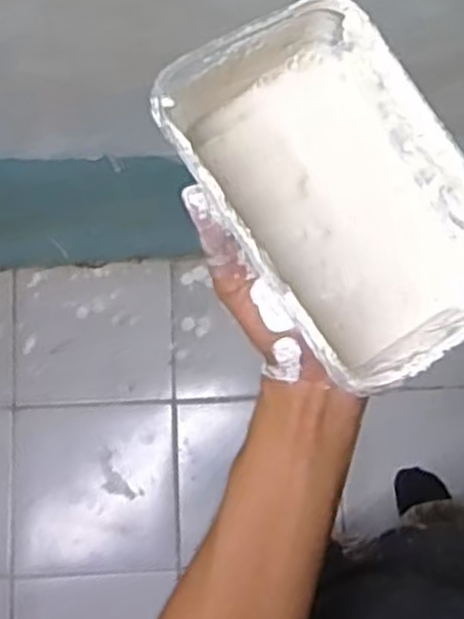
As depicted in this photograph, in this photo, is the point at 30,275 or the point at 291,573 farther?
the point at 30,275

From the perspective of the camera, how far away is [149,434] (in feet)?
4.782

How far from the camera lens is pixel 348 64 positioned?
40.5 cm

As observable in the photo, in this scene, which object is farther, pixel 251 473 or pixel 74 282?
pixel 74 282

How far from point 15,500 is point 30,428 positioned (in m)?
0.129

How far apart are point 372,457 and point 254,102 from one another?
1084 millimetres

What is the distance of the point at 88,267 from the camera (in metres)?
1.502

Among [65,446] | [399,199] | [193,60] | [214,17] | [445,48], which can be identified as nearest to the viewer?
[193,60]

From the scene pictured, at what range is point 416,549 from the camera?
53.9cm

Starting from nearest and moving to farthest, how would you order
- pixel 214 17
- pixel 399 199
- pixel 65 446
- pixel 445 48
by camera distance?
pixel 399 199
pixel 214 17
pixel 445 48
pixel 65 446

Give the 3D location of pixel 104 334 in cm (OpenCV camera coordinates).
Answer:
(-23.1, 4.5, 148.2)

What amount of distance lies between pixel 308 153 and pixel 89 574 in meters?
1.194

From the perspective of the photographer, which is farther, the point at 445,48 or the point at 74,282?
the point at 74,282

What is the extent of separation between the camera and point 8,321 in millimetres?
1514

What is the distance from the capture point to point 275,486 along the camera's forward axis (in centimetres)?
41.5

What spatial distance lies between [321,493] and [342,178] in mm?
162

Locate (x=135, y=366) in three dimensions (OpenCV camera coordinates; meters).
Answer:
(-0.174, 0.103, 1.470)

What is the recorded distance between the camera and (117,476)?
1.455 meters

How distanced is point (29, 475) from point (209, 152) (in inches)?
46.65

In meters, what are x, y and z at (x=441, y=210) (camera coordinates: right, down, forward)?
(0.106, -0.050, 0.402)

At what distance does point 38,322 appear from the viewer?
1.508 meters

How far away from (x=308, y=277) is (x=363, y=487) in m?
1.075

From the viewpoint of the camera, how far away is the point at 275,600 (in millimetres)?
414
